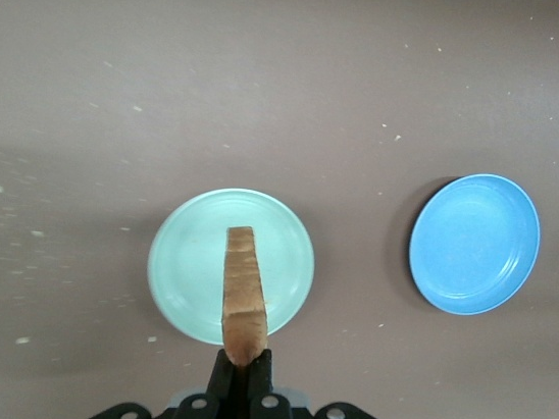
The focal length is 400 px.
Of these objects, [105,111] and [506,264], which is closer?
[105,111]

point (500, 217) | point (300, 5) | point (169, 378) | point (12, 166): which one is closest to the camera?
point (12, 166)

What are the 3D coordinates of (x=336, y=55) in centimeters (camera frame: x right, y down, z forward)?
(6.9, -18.8, 48.9)

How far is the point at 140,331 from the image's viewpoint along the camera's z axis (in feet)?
1.611

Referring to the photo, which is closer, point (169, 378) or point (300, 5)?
point (300, 5)

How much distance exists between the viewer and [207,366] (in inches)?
20.30

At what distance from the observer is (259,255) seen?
49.8 cm

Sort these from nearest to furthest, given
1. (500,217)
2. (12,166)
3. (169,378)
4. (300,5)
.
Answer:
(12,166), (300,5), (169,378), (500,217)

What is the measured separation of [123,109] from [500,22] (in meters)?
0.487

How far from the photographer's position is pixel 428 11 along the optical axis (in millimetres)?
504

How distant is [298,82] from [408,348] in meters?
0.403

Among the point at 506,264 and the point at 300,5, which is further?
the point at 506,264

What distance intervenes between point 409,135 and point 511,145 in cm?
15.4

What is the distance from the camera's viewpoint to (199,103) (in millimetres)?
465

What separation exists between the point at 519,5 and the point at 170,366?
2.142 ft

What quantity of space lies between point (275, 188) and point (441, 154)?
0.751ft

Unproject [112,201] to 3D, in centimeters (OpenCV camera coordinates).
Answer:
(-19.8, -1.0, 46.2)

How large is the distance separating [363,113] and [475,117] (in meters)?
0.160

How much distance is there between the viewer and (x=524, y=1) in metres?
0.526

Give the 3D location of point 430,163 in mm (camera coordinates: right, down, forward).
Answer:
(202, -61, 536)

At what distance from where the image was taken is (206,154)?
1.561 feet

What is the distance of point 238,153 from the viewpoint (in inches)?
19.02

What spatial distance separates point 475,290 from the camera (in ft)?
1.878
